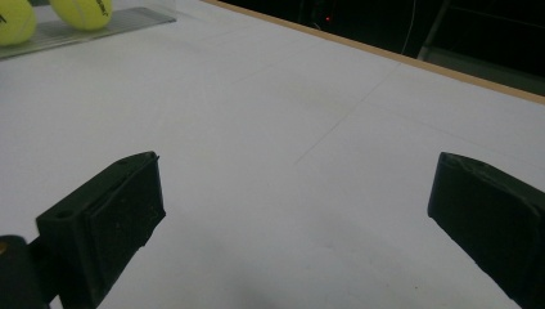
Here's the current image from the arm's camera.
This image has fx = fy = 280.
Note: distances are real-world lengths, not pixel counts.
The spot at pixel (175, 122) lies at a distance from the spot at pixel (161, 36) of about 21.1cm.
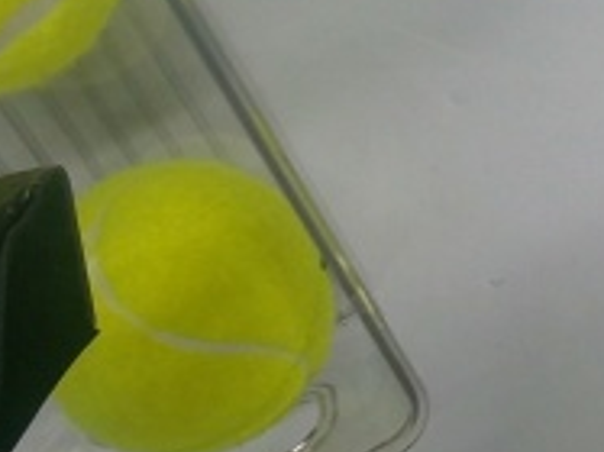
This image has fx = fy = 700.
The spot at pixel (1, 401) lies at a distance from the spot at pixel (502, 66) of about 16.4cm.
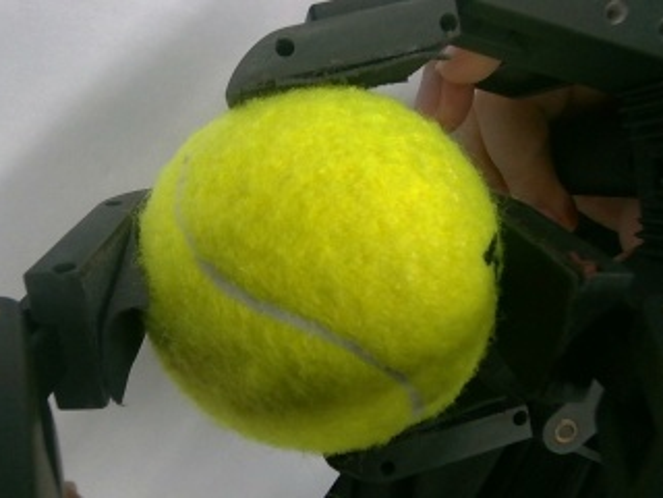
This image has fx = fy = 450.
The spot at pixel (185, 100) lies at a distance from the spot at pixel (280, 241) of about 11.5cm.
